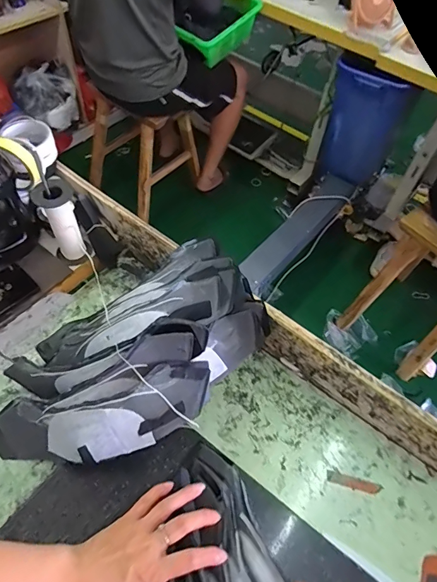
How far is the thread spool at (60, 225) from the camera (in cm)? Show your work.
Edge pixels: (39, 183), (81, 261)
Actual size ≈ 14.1 cm
Apparent size = √((81 - 39)² + (261 - 183)²) = 89 px
Focal length ≈ 400 px
Depth = focal length × actual size / apparent size = 400 × 14.1 / 89 = 63.4 cm
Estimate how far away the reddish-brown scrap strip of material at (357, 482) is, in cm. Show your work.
Edge pixels: (326, 474), (379, 491)
Actual size ≈ 7.6 cm
Apparent size = √((379 - 326)² + (491 - 474)²) = 56 px
Depth = focal length × actual size / apparent size = 400 × 7.6 / 56 = 54.3 cm
